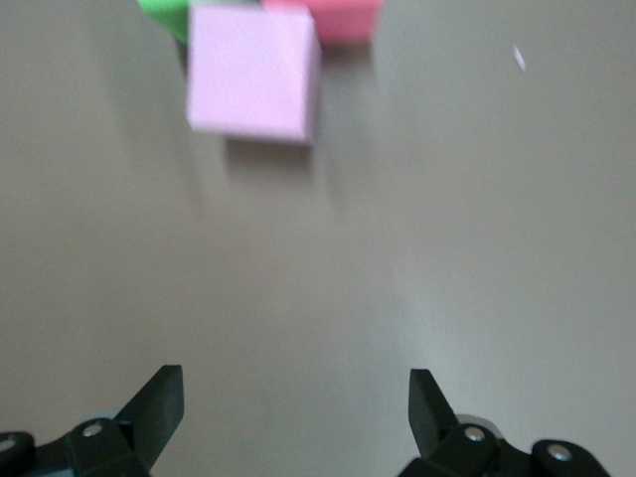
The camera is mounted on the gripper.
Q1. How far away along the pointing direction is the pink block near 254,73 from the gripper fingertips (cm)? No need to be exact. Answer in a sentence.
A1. For the fingertips to be even with the pink block near 254,73, the arm must advance 4 centimeters.

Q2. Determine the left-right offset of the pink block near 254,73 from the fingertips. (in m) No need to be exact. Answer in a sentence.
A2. The side offset from the fingertips to the pink block near 254,73 works out to 0.02 meters to the left.

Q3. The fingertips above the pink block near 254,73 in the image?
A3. No.

